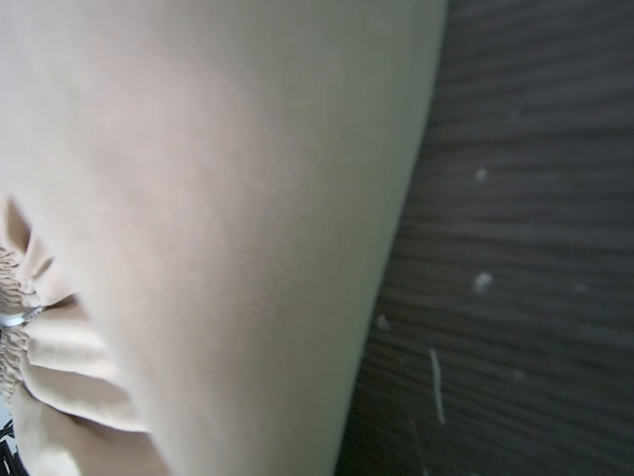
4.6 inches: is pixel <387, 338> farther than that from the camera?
No
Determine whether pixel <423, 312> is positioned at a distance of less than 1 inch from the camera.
No
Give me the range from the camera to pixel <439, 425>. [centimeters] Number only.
7
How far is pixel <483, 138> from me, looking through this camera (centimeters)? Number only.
5
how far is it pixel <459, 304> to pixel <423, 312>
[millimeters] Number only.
7
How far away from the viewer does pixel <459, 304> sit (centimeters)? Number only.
6
